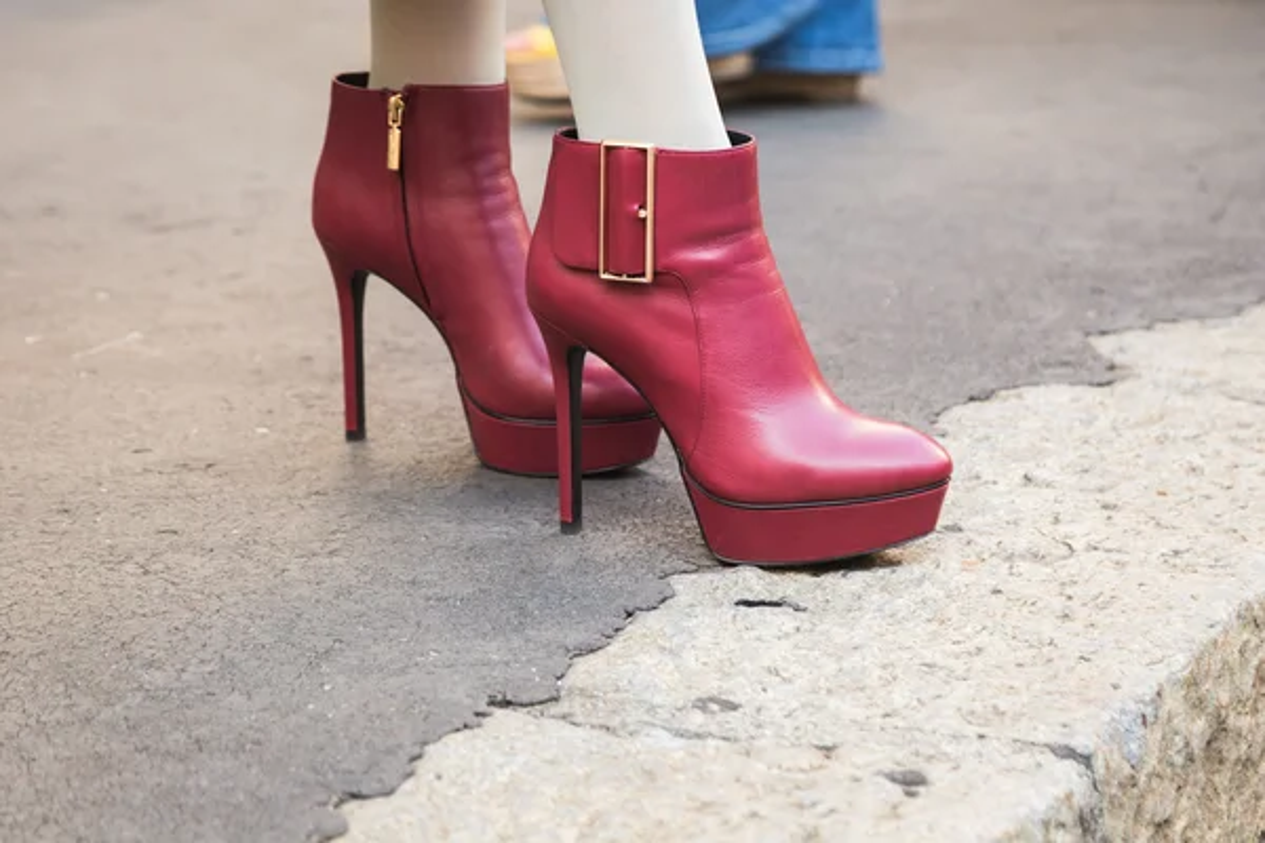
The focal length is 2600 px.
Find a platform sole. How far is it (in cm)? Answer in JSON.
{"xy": [812, 527], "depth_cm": 131.9}
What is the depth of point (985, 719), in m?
1.18
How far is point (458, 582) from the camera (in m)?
1.33
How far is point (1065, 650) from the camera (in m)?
1.24
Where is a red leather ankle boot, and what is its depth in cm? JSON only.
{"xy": [713, 357], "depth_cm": 132.7}
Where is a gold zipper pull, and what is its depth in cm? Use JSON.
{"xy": [395, 129], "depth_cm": 146.4}
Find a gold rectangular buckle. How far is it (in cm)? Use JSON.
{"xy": [641, 213], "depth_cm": 131.5}
